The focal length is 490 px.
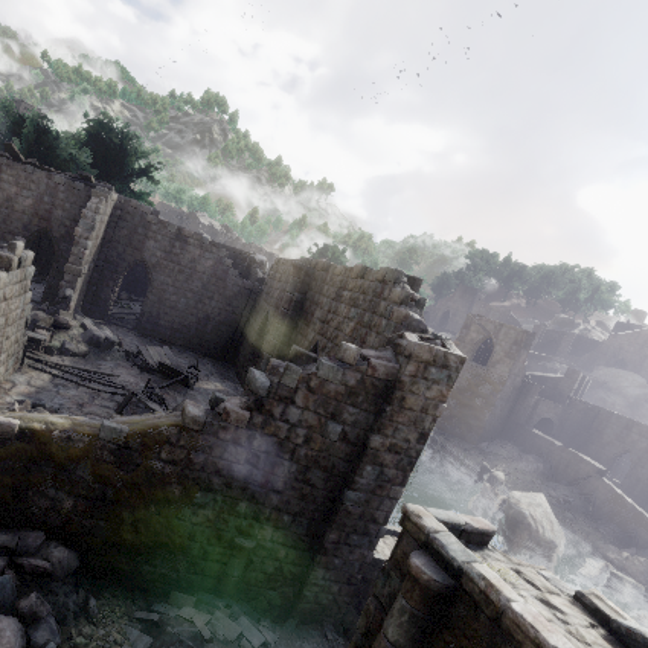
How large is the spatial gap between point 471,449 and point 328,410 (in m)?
38.2

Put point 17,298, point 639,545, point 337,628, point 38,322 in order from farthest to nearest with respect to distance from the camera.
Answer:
1. point 639,545
2. point 38,322
3. point 17,298
4. point 337,628

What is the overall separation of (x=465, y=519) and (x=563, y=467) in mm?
39150

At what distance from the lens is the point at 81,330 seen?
20.5m

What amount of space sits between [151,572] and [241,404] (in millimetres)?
4434

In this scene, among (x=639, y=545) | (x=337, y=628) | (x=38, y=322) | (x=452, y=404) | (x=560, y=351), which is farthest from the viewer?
(x=560, y=351)

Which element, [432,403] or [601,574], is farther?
[601,574]

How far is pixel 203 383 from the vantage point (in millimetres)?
22481

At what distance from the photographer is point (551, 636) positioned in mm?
4958

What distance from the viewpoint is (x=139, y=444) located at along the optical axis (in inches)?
380

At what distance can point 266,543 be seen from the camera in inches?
428

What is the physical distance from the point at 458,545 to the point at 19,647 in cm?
727

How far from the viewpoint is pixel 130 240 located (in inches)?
1065

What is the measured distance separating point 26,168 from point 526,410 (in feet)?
147

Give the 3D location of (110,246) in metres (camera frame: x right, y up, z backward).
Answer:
(-11.96, 4.27, -26.77)

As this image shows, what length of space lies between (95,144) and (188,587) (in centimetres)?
4900

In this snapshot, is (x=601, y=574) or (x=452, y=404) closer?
(x=601, y=574)

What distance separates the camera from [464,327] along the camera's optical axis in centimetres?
4963

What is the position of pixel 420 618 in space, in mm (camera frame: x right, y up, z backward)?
(1251, -3844, -6109)

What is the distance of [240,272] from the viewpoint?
3400 cm

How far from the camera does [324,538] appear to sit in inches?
436

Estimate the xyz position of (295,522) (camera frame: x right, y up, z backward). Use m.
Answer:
(-0.68, -4.69, -10.99)

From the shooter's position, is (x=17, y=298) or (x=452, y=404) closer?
(x=17, y=298)
